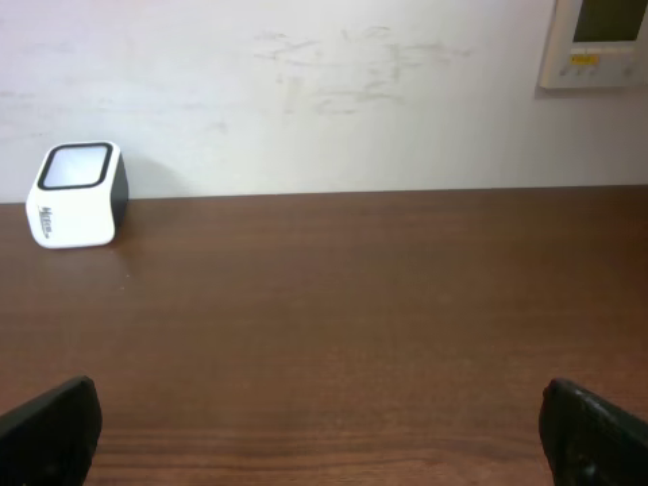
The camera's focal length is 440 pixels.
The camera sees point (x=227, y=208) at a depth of 0.588 m.
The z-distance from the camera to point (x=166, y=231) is 0.533 m.
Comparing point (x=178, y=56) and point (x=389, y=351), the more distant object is point (x=178, y=56).
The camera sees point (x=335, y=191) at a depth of 0.635 m.
